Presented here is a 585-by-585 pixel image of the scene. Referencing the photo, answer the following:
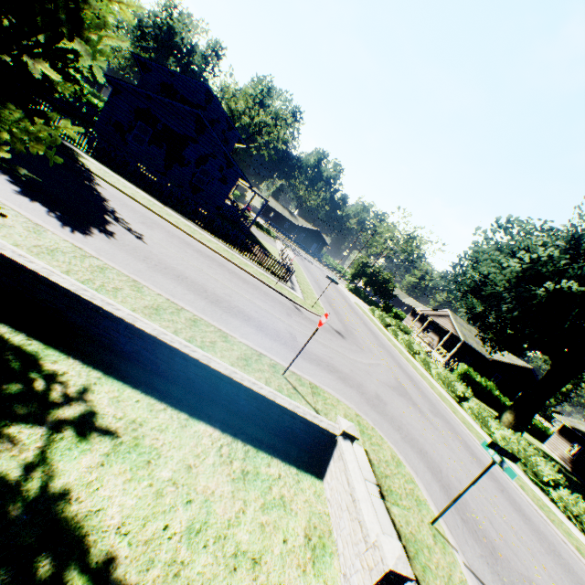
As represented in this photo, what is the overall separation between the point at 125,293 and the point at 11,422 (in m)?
4.09

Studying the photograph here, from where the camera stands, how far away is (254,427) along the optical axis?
5.94m

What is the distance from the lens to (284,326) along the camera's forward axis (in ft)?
42.7

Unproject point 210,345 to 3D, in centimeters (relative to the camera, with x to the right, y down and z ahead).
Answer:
(-212, 139, 759)

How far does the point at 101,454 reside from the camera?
383 cm

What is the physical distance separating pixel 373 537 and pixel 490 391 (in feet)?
123

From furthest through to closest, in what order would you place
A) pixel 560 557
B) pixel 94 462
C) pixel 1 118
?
pixel 560 557, pixel 1 118, pixel 94 462

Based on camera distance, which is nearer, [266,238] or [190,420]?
[190,420]

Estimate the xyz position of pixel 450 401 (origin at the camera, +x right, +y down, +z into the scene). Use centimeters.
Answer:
(1148, 795, 2130)

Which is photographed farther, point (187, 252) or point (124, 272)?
point (187, 252)

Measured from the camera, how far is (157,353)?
18.0 feet

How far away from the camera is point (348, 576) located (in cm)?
430

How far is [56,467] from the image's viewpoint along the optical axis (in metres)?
3.41

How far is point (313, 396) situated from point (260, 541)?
4.77m

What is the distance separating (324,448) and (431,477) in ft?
16.8

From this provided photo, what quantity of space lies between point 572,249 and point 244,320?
21.9 meters

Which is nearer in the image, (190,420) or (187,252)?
(190,420)

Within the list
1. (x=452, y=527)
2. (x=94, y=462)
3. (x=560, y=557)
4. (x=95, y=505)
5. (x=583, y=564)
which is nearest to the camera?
(x=95, y=505)

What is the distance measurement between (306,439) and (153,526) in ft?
11.3

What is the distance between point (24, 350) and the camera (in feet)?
14.5

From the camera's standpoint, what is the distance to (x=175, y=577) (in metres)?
3.22

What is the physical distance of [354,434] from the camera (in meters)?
6.31

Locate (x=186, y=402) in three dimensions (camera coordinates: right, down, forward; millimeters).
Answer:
(-1981, 2067, 5488)
